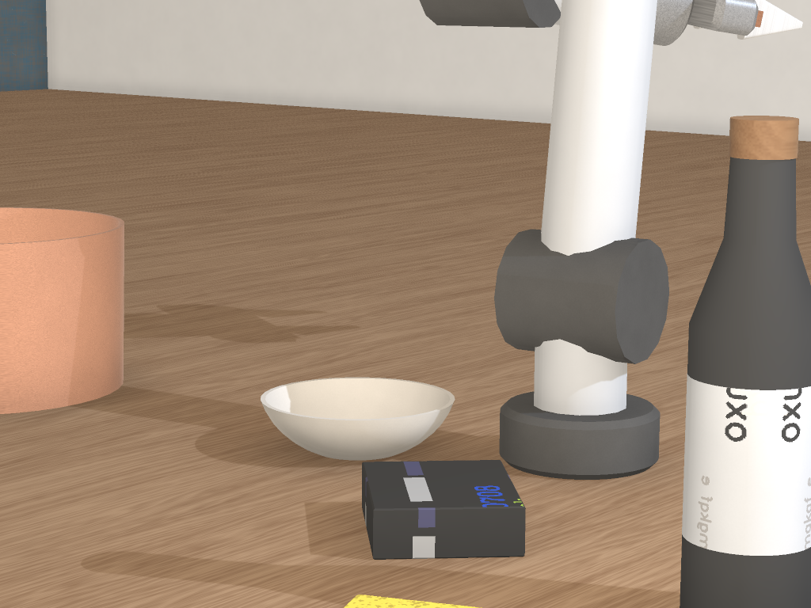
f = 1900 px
The camera sees the bowl at (357, 405) at a depth of 1.2 m.
Going straight from the bottle at (751, 392) to the bowl at (357, 405) covers 0.4 m.
Measured from the camera, the point at (87, 312) is 1.3 m away.
In this image, the depth of the box at (442, 510) is roughly 1.0 m.
